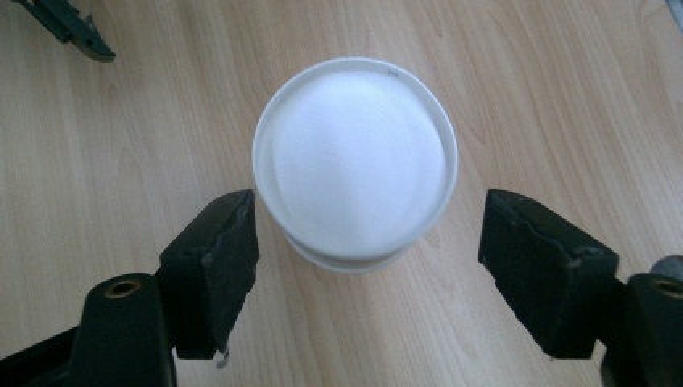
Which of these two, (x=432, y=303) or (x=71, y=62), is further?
(x=71, y=62)

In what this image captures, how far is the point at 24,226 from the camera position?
28.4 cm

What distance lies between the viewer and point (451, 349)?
0.258 m

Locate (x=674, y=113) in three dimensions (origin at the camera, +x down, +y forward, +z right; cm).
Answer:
(-6.3, 27.8, 26.6)

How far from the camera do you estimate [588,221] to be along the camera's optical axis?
0.268m

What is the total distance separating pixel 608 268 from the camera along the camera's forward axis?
0.206 feet

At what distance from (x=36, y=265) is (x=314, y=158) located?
0.987 feet

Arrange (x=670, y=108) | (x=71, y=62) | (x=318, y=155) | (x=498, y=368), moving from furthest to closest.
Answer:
(x=71, y=62) → (x=670, y=108) → (x=498, y=368) → (x=318, y=155)

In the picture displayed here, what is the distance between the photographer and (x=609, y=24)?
0.956 ft

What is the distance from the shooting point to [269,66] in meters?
0.297

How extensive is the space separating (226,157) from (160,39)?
0.125m

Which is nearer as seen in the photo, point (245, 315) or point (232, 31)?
point (245, 315)

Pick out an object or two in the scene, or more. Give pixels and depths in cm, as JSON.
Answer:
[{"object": "top cup", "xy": [355, 162], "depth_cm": 10.5}]

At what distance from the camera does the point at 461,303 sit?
26.2 centimetres

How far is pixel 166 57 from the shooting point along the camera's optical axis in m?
0.302

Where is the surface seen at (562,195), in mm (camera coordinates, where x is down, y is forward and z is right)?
(2, 271, 173)

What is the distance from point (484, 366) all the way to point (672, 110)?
252 mm

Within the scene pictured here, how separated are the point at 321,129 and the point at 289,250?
18.2 centimetres
